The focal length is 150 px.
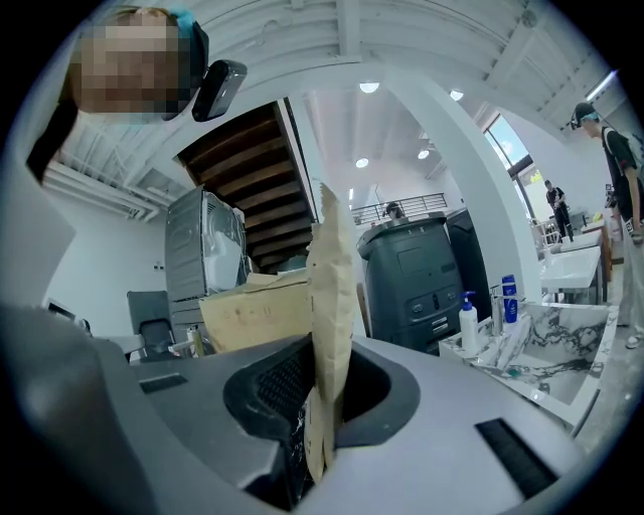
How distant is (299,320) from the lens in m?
0.46

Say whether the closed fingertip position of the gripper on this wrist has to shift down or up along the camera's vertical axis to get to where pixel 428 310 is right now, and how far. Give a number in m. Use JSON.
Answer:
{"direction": "down", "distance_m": 0.220}

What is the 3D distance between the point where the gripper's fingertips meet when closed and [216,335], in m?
0.65

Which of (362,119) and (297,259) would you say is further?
(362,119)

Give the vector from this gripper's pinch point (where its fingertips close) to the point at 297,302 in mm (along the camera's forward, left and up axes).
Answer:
(354, 77, -84)

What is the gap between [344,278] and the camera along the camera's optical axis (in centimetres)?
6.7

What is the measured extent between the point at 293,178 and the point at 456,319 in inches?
80.79

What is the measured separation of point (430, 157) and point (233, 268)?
6.53 metres

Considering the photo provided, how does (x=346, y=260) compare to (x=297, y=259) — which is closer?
(x=346, y=260)

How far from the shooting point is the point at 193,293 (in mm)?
831

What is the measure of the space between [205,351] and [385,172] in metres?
6.29

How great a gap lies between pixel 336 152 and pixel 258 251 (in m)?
4.04

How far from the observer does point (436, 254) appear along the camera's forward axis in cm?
73.8

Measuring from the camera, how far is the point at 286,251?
262.8cm

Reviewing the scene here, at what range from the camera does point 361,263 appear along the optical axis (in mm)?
987

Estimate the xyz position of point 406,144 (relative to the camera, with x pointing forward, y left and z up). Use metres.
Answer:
(3.957, -2.685, 3.755)

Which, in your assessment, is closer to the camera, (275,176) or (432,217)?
(432,217)

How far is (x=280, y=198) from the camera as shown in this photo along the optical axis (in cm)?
184.3

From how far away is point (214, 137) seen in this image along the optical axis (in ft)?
3.91

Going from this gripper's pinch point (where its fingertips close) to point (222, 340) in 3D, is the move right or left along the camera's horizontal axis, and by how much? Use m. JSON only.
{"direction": "left", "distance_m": 0.404}

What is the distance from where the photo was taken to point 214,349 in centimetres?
52.6

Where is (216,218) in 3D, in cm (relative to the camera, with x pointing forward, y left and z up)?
(104.7, 85.4, 31.7)

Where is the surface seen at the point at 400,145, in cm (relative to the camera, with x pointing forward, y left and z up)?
(400.3, -251.3, 371.1)

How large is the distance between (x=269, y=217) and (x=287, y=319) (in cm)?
183.8

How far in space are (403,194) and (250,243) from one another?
17.079ft

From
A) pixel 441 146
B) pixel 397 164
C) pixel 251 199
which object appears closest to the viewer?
pixel 441 146

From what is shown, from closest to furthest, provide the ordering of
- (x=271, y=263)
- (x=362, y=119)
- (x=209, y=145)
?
1. (x=209, y=145)
2. (x=271, y=263)
3. (x=362, y=119)
